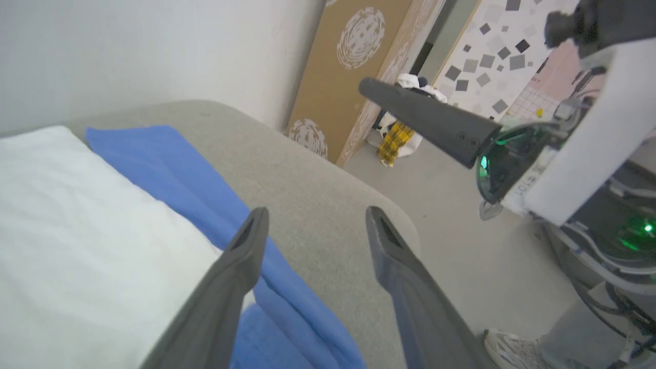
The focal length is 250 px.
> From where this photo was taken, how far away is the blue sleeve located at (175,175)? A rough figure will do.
0.28 m
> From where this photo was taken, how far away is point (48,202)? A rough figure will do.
0.20 m
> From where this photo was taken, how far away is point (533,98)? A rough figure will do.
1.81 m
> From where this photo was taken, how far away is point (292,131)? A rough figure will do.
1.00 m
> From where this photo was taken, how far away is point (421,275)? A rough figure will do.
0.07 m
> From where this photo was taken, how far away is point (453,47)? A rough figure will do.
1.83 m
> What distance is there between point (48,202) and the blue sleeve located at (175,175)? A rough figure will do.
0.10 m
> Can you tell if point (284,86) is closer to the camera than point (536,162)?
no
